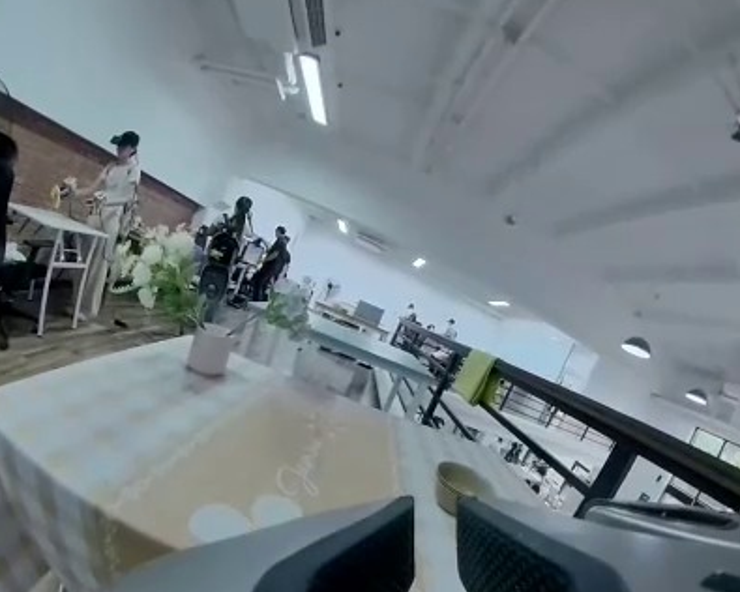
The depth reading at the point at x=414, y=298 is 5.39 m.
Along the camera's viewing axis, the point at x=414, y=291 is 5.39 m out.
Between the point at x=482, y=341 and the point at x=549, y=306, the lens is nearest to the point at x=549, y=306.
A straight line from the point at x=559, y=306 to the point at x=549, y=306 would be 0.17 m long.
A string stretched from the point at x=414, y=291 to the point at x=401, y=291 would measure 0.25 m.
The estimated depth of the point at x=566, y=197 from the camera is 3.15 m.
